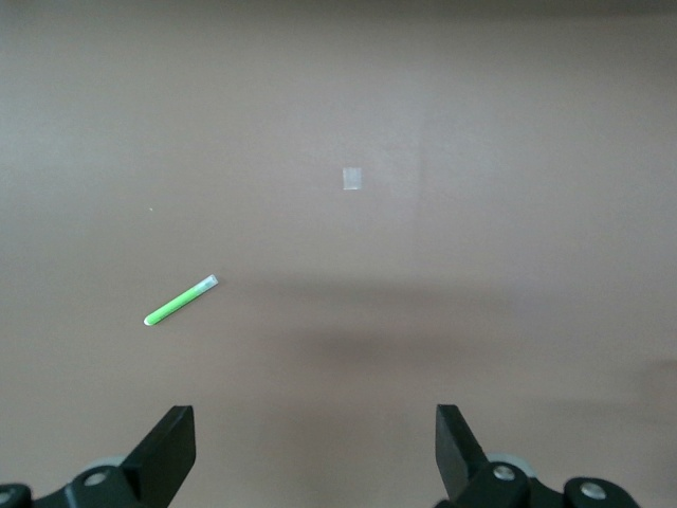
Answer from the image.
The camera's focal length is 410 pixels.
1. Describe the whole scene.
A plain beige-grey surface fills most of the view, with a bright green, pen-like stick lying at an angle left of center. A small pale square, like a piece of tape, is on the surface above the center. Two black gripper fingers reach in from the bottom left and bottom right.
2. the depth at the surface at (330, 347)? Answer in centimeters.
60.4 cm
3. 100 cm: is the surface at (327, 52) farther than that from the camera? Reply YES or NO.
NO
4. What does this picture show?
It shows a green pen-like stick and a small pale square on a plain beige-grey surface, with two black gripper fingers at the bottom edge.
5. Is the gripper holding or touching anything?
No, the gripper is open and nothing is between its fingers.
6. what depth is the green pen @ (180, 303) at
Answer in centimeters.
61.9 cm
